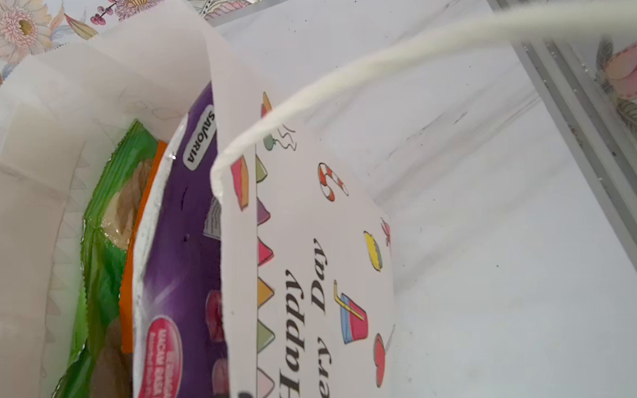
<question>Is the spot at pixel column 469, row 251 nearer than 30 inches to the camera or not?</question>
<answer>yes</answer>
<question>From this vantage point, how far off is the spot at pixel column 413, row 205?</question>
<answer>about 39.0 centimeters</answer>
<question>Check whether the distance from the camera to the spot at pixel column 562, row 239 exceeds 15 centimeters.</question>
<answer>yes</answer>
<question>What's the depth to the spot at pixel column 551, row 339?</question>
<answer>about 34.2 centimeters</answer>
